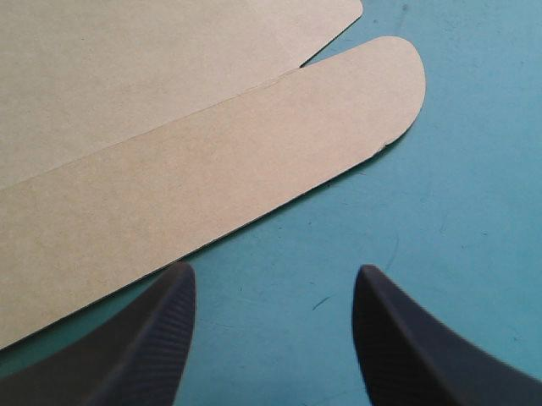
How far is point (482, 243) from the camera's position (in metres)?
0.267

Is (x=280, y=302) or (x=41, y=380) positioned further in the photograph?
(x=280, y=302)

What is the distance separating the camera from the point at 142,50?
32.8 cm

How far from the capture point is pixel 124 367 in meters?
0.069

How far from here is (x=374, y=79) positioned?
1.095 ft

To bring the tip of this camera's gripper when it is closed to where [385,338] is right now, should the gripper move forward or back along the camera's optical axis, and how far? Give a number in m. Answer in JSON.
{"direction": "back", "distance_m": 0.028}

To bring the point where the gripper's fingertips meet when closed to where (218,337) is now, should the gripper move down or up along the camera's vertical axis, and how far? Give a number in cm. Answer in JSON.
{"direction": "down", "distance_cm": 5.0}

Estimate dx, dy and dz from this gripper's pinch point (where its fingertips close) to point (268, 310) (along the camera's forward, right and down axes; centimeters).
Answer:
(11.2, -0.3, 3.9)

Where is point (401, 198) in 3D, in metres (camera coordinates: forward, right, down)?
(0.279, 0.088, 0.010)

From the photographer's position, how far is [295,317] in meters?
0.233

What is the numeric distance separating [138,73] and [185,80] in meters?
0.035

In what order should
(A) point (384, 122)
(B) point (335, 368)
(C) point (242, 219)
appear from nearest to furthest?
(B) point (335, 368) < (C) point (242, 219) < (A) point (384, 122)

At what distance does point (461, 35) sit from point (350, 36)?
101mm

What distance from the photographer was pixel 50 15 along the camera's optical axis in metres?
0.339

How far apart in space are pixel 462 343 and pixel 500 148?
0.269 metres

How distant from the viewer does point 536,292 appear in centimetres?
25.3

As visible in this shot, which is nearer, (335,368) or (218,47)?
(335,368)

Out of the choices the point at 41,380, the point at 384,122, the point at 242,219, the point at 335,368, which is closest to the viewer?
the point at 41,380

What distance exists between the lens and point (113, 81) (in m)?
0.309

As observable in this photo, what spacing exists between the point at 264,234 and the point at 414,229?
0.096 meters

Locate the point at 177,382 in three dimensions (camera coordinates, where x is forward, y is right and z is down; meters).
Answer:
(0.105, -0.023, 0.049)

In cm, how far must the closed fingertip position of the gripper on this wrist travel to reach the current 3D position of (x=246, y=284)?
12.2

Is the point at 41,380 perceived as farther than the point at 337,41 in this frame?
No

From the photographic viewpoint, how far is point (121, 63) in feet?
1.046

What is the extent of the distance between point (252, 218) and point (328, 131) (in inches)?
3.54

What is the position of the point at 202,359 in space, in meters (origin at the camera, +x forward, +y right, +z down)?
(0.219, -0.035, 0.092)

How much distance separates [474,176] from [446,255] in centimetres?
6.8
